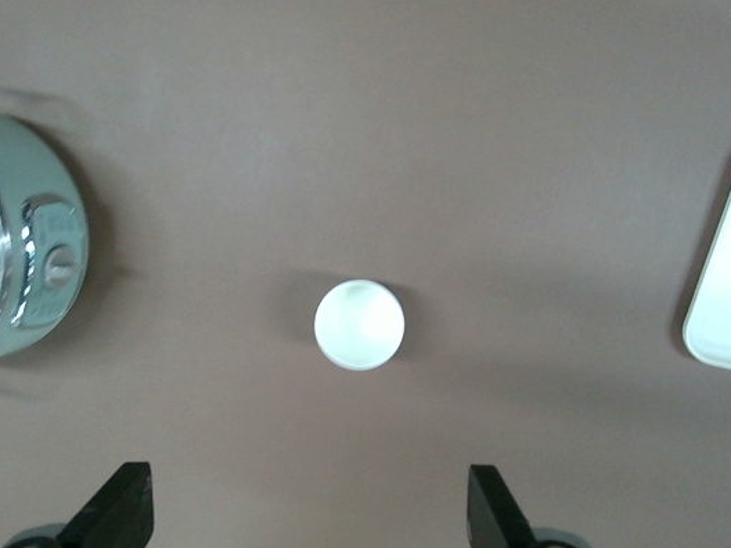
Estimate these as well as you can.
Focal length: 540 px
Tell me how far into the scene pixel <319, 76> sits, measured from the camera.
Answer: 51.7 centimeters.
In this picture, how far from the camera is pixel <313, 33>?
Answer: 51.2 centimeters.
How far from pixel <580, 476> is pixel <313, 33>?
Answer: 52.0 centimeters.
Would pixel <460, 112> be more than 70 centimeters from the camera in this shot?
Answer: No.
